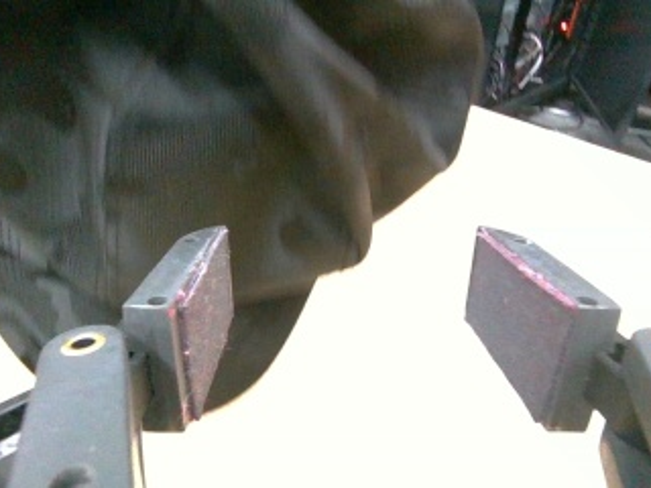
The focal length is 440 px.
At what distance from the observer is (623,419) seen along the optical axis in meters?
0.061

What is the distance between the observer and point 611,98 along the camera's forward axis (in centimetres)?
148.1

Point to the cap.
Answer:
(190, 133)

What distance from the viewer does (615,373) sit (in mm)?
64

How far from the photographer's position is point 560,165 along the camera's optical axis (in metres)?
0.427

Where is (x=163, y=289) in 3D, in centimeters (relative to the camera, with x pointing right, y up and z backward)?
(-2.7, -0.8, -7.4)

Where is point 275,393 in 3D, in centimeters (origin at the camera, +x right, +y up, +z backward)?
(-2.9, -8.8, -26.0)

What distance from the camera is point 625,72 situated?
1416 millimetres

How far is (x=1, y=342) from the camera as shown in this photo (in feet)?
0.985

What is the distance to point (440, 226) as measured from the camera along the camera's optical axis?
0.366m

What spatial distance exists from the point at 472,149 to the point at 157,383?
44.1 centimetres

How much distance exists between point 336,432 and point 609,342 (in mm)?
199

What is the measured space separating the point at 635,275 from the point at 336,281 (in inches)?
8.39

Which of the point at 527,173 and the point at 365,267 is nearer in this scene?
the point at 365,267

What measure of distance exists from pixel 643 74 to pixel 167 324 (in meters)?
1.660

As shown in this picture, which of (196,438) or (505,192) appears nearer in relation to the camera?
(196,438)

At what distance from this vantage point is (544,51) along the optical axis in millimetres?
1721
